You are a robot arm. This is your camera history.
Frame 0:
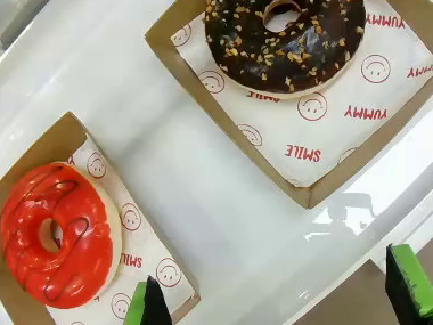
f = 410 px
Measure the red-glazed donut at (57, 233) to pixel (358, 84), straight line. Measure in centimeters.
21.5 centimeters

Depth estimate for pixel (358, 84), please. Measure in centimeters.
22.5 centimeters

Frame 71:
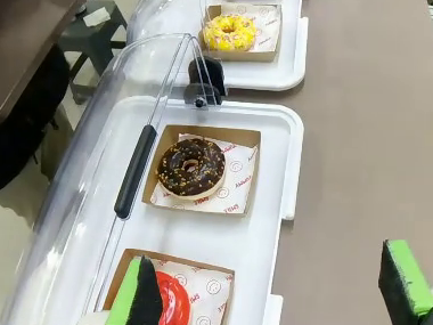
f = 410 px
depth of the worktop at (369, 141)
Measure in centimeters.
58.0 centimeters

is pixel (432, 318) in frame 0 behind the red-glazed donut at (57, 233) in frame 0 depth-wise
nope

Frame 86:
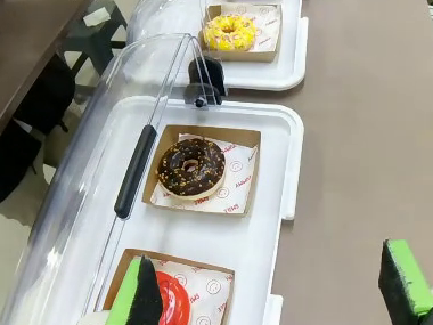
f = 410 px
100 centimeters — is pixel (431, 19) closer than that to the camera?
yep

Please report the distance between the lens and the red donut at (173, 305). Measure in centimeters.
45.5 centimeters

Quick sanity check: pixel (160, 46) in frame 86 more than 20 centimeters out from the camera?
yep

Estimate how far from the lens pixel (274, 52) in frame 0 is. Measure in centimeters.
21.4 centimeters

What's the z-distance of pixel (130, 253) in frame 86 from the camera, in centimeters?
51.1 centimeters

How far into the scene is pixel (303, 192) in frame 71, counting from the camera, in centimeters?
55.1 centimeters

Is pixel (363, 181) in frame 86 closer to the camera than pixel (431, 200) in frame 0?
nope

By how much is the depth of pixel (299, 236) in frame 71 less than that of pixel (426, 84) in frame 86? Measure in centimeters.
10.7 centimeters

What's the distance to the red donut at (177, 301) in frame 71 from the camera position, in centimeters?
45.7 centimeters

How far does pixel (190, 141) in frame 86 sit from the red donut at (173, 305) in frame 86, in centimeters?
23.4 centimeters

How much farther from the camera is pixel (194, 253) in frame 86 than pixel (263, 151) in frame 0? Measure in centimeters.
28.0 centimeters

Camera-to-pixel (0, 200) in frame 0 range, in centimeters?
27.3 centimeters

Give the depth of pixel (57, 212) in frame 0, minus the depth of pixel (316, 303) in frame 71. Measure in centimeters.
-21.7 centimeters

